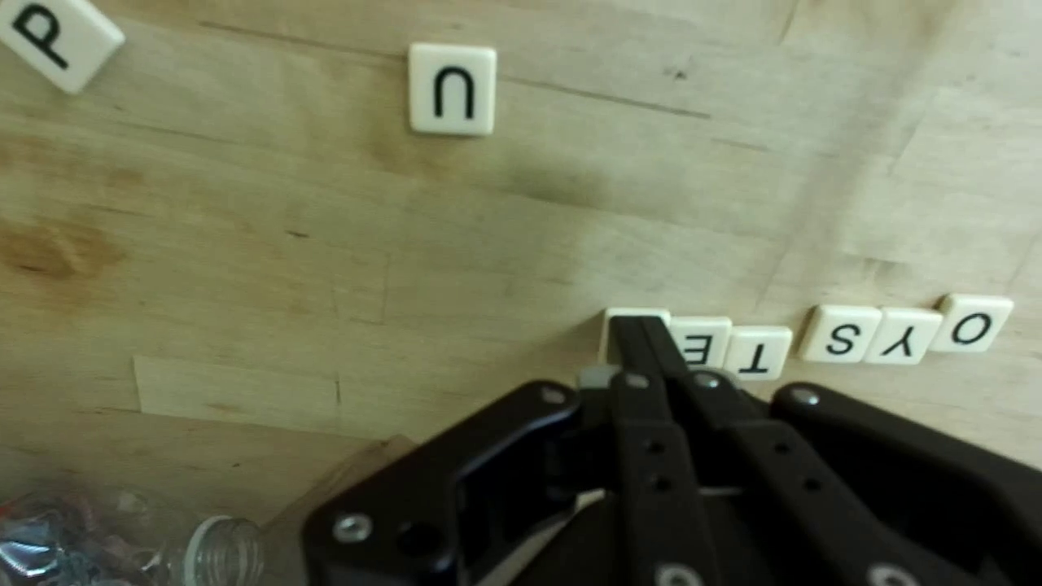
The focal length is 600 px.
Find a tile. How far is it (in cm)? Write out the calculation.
Position in the image: (450, 67)
Endpoints: (450, 133), (453, 45)
Size in the image = √((453 - 450)² + (133 - 45)²) = 88 px
Real size ≈ 1.9 cm
Depth = focal length · real size / size in the image = 600 · 1.9 / 88 = 13.0 cm
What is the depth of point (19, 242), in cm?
15.3
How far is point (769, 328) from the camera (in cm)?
17.7
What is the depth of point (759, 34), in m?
0.133
